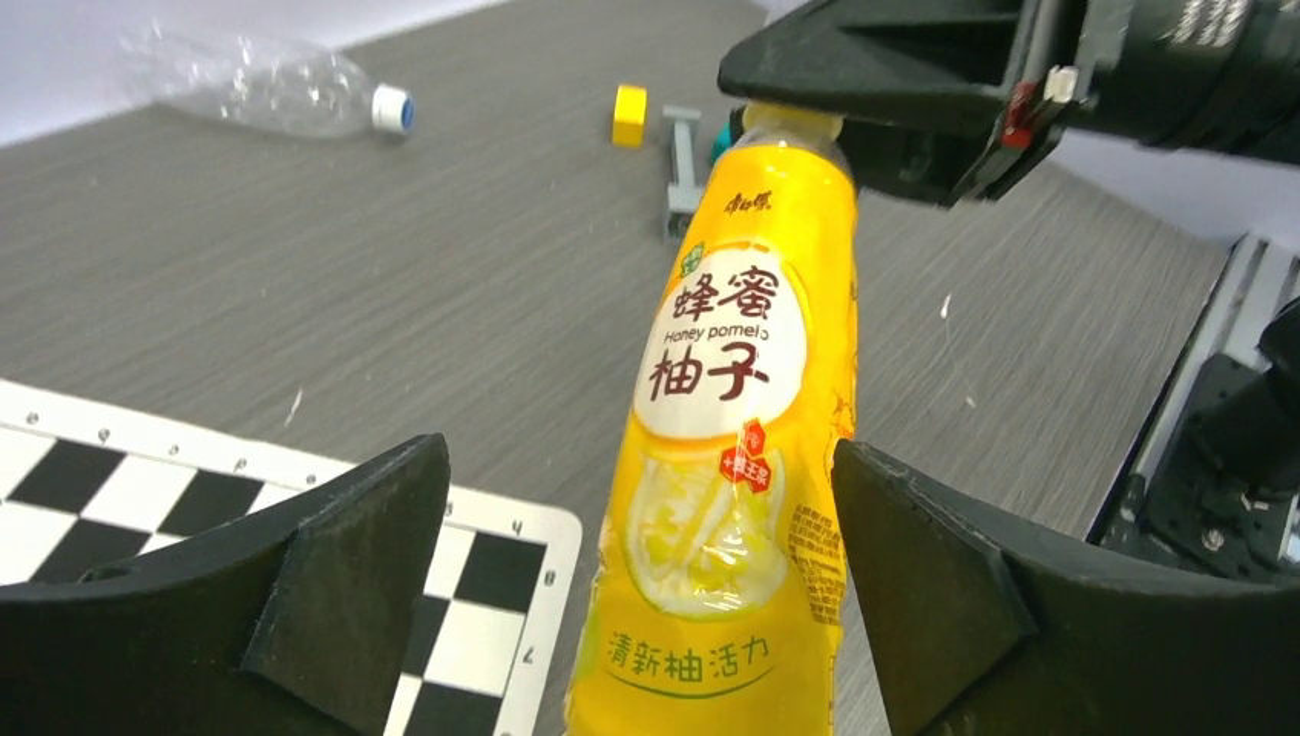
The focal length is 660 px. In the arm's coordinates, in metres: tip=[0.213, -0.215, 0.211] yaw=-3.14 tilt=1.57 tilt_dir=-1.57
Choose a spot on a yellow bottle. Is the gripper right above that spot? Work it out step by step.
Yellow bottle: at (710, 635)
Spot straight below the gripper: (635, 451)
Offset right in the image ~ 0.015 m
Offset up in the image ~ -0.041 m
Image right, in the arm's axes = (cos(yaw), sin(yaw)) = (cos(-3.14), sin(-3.14)) = (-1.000, -0.002)
Image up, in the arm's axes = (-sin(yaw), cos(yaw)) = (0.002, -1.000)
Move = offset right * image right + offset up * image up = 0.015 * (-1.000, -0.002) + (-0.041) * (0.002, -1.000) = (-0.015, 0.041) m
New position = tip + move = (0.213, -0.215) + (-0.015, 0.041) = (0.198, -0.174) m
Distance to move = sqrt((-0.015)**2 + 0.041**2) = 0.044 m
Lined up (within 0.02 m)? 0.044 >= 0.02, so no
